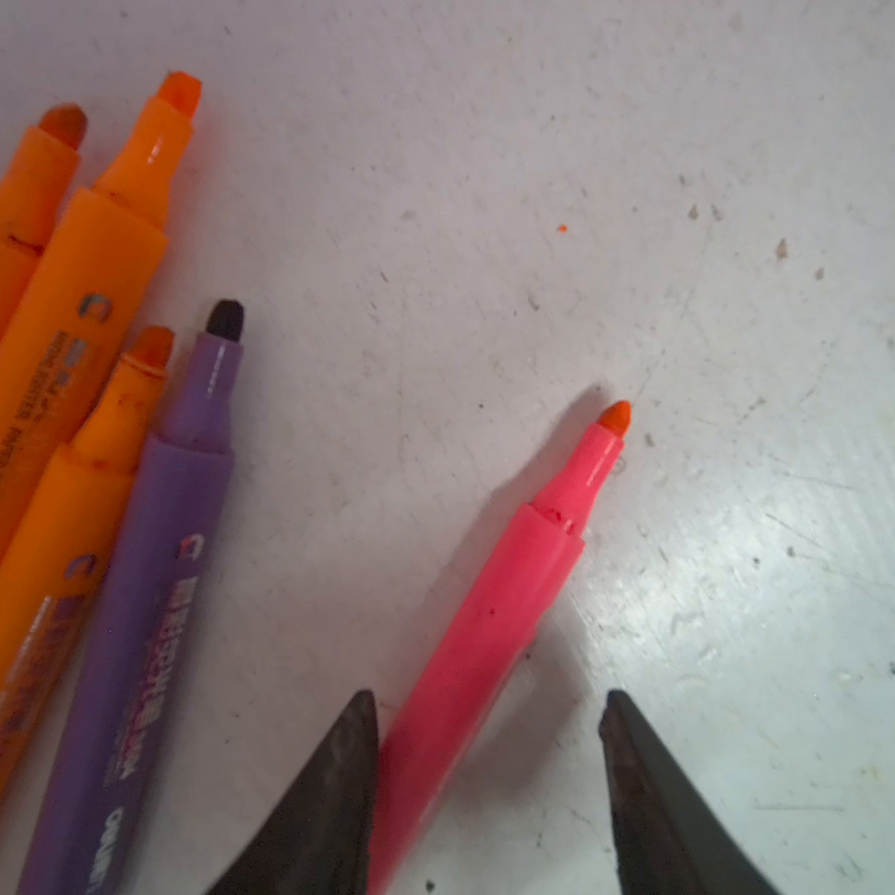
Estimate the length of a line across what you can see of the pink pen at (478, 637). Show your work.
Physical size ~ 1.4 cm
Opposite edges: (452, 622), (516, 659)
Apparent size = sqrt((516 - 452)**2 + (659 - 622)**2) = 74 px
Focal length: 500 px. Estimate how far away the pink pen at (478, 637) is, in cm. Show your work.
Depth = focal length * physical size / apparent size = 500 * 1.4 / 74 = 9.5 cm
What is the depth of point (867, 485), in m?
0.109
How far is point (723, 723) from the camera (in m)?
0.109
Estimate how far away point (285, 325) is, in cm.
10.1
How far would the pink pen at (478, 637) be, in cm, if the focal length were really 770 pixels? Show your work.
Depth = focal length * physical size / apparent size = 770 * 1.4 / 74 = 14.6 cm
